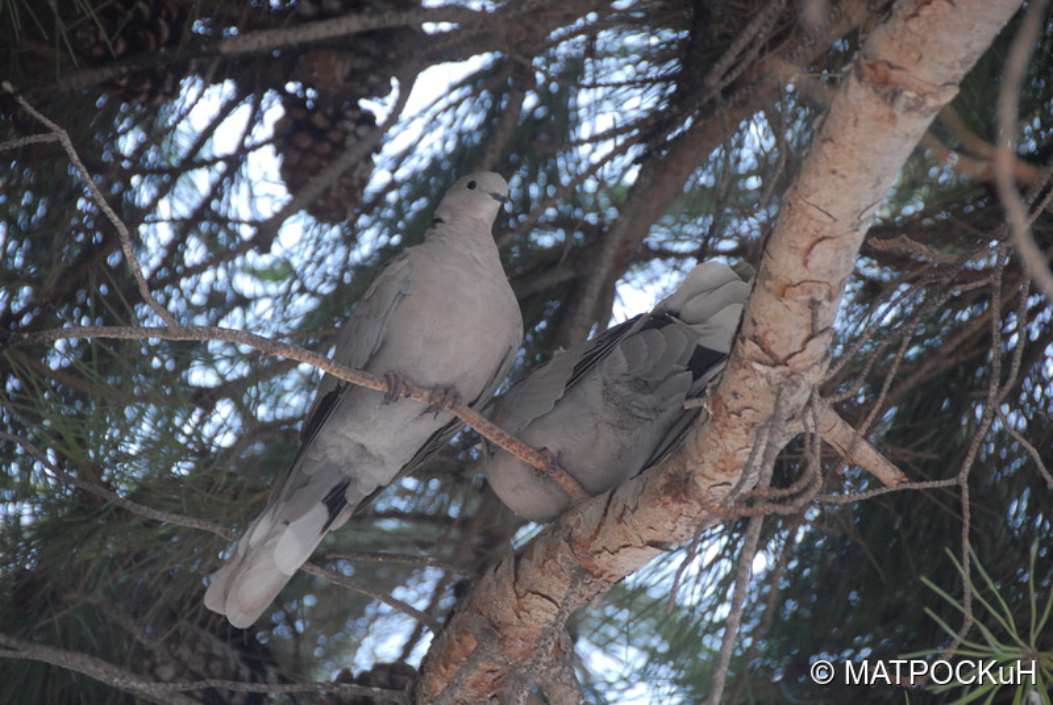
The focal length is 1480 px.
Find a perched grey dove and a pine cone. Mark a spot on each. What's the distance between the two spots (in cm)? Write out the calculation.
Perched grey dove: at (367, 429), depth ≈ 91.6 cm
Pine cone: at (319, 149), depth ≈ 96.9 cm
Offset across the image ≈ 18.5 cm
Depth offset = 96.9 − 91.6 = 5.3 cm
Total distance = √(offset across the image² + depth offset²) = √(18.5² + 5.3²) = 19.2 cm
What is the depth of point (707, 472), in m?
0.71
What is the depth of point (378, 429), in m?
0.92
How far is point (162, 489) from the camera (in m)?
0.89
